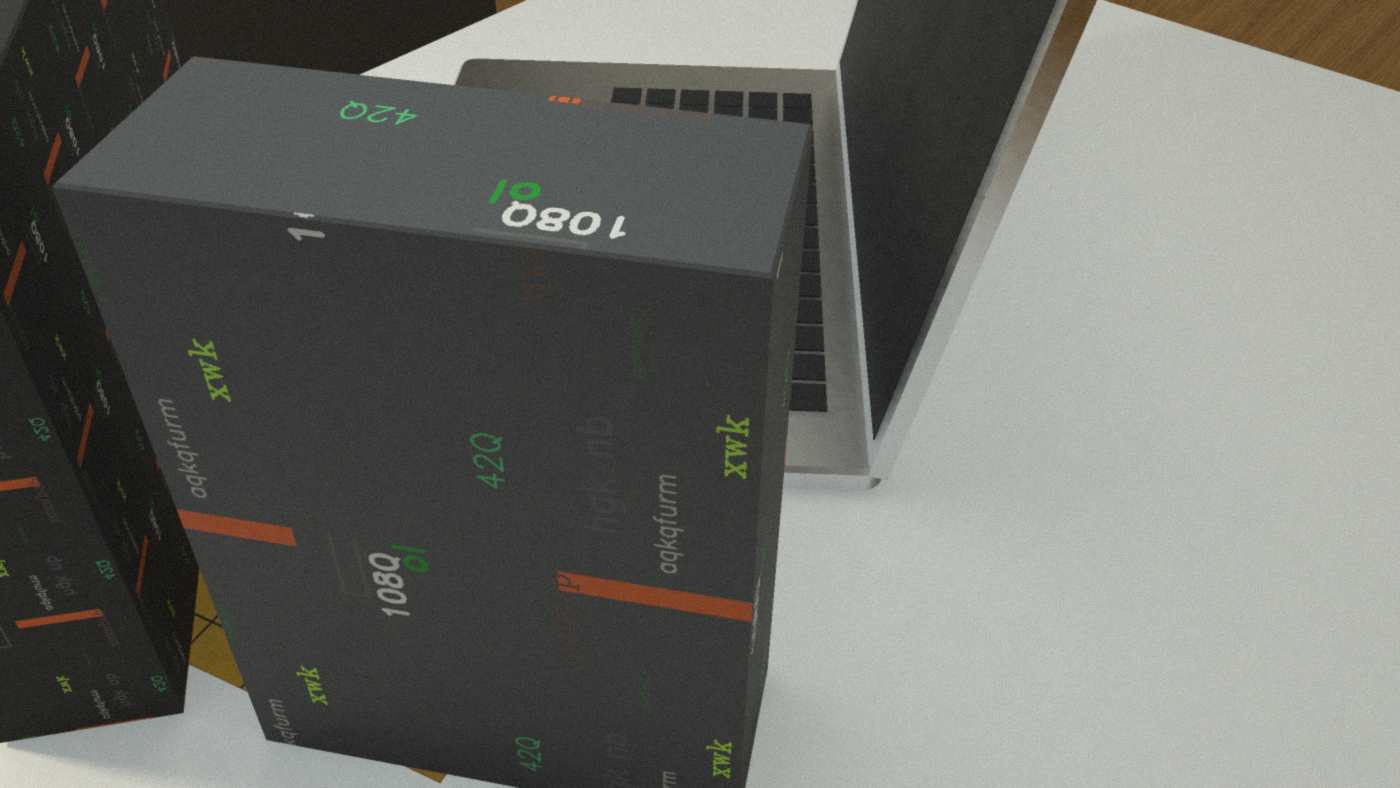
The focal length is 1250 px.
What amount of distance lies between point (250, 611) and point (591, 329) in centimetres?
15.9

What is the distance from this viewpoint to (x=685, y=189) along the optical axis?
0.862 feet

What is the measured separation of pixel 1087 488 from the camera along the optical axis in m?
0.49

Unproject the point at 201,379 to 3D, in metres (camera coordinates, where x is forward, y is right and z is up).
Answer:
(0.292, -0.117, 0.003)

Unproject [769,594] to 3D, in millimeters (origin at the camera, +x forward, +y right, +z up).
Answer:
(372, 21, -60)

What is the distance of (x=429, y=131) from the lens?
0.28 meters

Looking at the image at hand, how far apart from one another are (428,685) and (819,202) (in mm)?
343

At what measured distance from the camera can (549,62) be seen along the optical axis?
28.49 inches

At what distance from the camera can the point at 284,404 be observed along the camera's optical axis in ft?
0.96

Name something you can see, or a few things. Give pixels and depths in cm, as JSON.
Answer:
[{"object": "box", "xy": [465, 407], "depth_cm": 28.1}]

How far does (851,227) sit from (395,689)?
32.7cm

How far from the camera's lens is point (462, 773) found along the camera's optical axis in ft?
1.27

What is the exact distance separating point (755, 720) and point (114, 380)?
223 millimetres

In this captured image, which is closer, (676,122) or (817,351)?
(676,122)

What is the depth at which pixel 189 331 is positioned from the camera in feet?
0.93

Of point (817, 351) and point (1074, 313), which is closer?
point (817, 351)

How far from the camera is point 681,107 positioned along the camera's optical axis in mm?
684

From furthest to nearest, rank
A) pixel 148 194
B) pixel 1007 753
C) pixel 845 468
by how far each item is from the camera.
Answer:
pixel 845 468 → pixel 1007 753 → pixel 148 194
